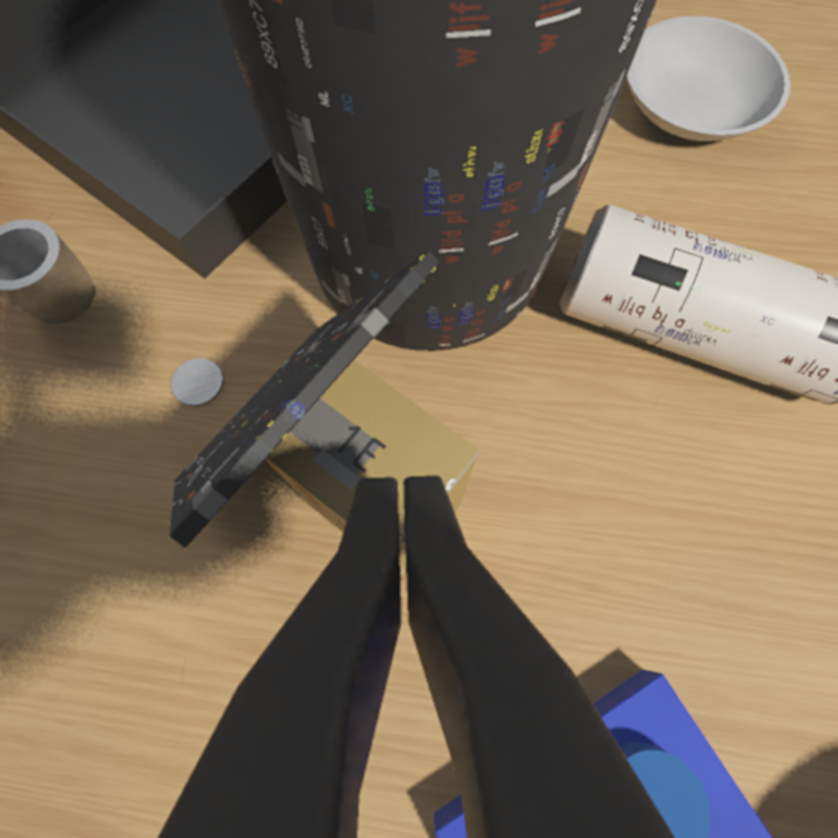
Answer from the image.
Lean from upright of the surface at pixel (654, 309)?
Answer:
29°.
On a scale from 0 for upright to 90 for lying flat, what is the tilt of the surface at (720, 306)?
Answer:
52°.
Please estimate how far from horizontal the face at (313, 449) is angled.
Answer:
0°.
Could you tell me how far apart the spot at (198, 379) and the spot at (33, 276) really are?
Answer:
84 mm.
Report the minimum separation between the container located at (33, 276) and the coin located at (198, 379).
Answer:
62 mm.
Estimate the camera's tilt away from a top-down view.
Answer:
20°.
